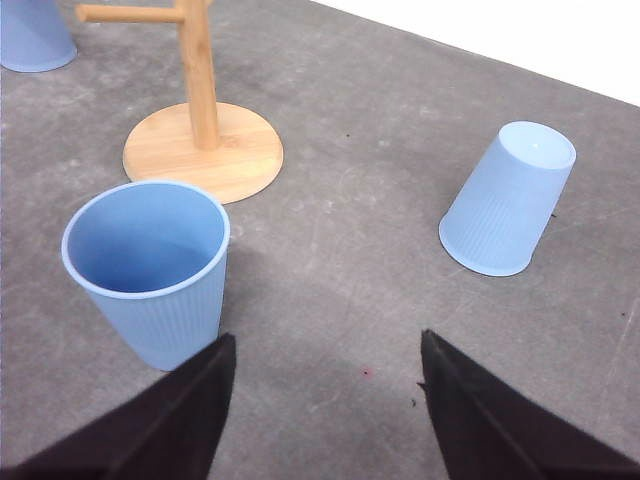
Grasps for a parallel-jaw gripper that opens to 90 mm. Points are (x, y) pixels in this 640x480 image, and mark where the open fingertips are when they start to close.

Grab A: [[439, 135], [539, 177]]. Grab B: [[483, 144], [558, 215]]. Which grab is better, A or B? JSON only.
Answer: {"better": "B", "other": "finger_hits_object"}

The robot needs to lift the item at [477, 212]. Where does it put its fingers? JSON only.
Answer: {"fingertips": [[465, 158], [572, 205]]}

